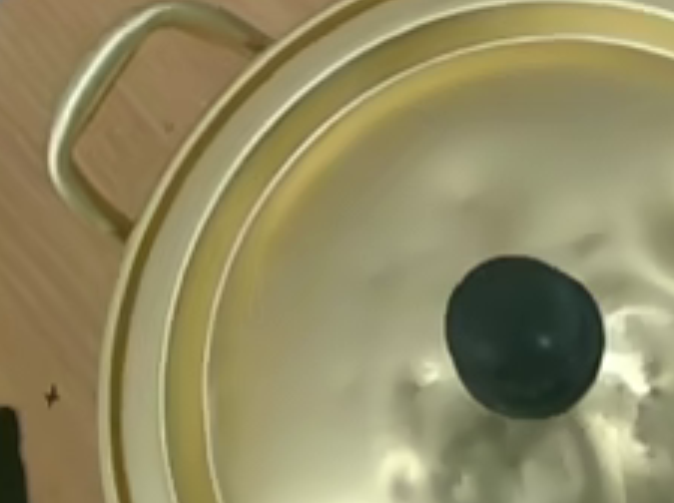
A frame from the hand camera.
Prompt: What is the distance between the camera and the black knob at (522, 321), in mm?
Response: 188

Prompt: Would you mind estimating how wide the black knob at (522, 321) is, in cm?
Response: 2.7

